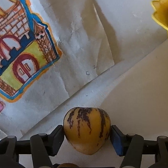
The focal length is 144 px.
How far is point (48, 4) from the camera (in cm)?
10.7
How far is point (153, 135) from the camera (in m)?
0.15
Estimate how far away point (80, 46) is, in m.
0.15
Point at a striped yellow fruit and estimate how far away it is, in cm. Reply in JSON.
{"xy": [86, 130], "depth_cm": 11.9}
